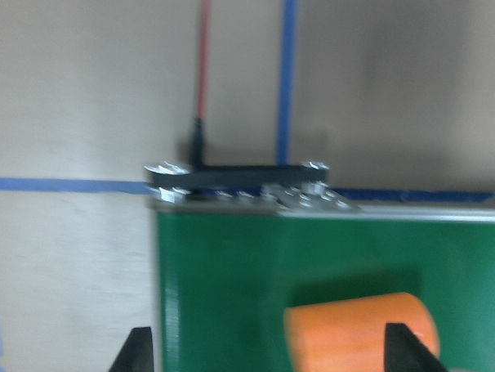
> how much further does the gripper need to advance to be level with the smooth orange plastic cylinder
Roughly is fine.
75 mm.
> by how far is the smooth orange plastic cylinder above or below the gripper axis in the wrist cam image
Roughly is fine.
Down: 40 mm.
> Does the smooth orange plastic cylinder appear on the left or right relative to the tool tip?
Right.
